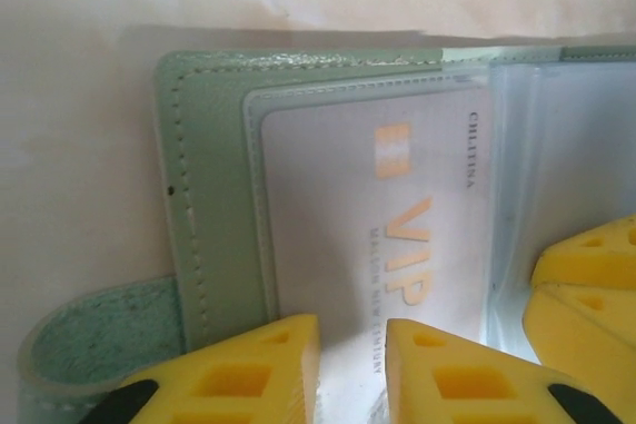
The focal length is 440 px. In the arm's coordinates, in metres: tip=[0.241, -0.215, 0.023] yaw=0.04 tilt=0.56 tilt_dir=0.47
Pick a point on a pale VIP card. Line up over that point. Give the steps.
Pale VIP card: pixel (379, 183)
Where the gripper would land: (342, 328)
Gap right in the image ≈ 0.008 m
Gap up in the image ≈ 0.033 m
Image right, in the arm's axes = (cos(yaw), sin(yaw)) = (cos(0.04), sin(0.04)) = (0.999, 0.040)
Image up, in the arm's axes = (-sin(yaw), cos(yaw)) = (-0.040, 0.999)
Move = gap right × image right + gap up × image up = 0.008 × (0.999, 0.040) + 0.033 × (-0.040, 0.999) = (0.007, 0.033) m
Target = tip + move = (0.241, -0.215) + (0.007, 0.033) = (0.248, -0.182) m
Distance to move = √(0.007² + 0.033²) = 0.034 m
Already lined up (within 0.02 m)? 0.034 ≥ 0.02, so no
